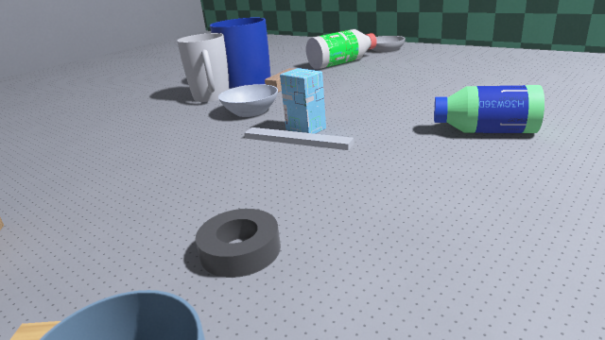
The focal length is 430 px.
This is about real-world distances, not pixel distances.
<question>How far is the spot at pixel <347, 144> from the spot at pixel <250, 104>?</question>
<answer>approximately 6.8 in</answer>
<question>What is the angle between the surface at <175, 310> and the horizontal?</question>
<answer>approximately 90°</answer>
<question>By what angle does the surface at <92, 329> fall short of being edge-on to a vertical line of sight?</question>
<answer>approximately 1°</answer>
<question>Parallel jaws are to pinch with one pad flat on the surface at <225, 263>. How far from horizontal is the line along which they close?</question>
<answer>approximately 0°</answer>
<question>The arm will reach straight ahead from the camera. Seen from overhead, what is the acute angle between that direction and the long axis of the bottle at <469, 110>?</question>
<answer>approximately 74°</answer>
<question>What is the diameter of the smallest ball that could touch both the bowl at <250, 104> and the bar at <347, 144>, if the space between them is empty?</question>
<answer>approximately 1.9 in</answer>
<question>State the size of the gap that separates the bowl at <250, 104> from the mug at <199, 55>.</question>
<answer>approximately 1.1 in</answer>
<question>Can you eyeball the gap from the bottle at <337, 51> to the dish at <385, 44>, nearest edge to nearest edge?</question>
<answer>approximately 0.6 in</answer>
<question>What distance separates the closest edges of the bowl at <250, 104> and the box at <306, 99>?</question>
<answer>approximately 2.3 in</answer>
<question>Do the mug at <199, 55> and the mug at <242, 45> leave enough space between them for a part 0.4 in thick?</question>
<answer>no</answer>
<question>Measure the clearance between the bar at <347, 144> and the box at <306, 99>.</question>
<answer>approximately 0.2 in</answer>
